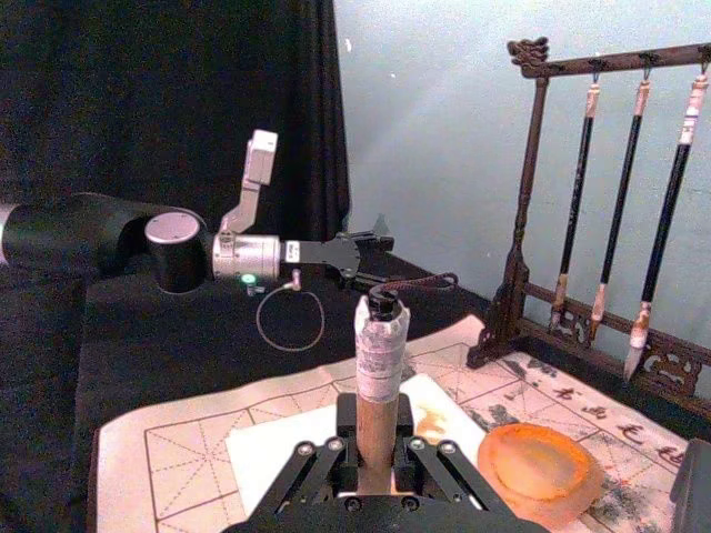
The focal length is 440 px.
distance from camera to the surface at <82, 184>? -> 0.874 metres
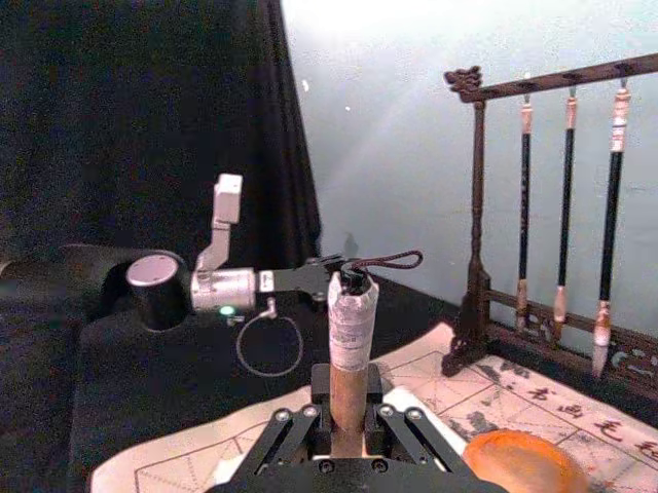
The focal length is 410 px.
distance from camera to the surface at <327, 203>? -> 1.065 metres
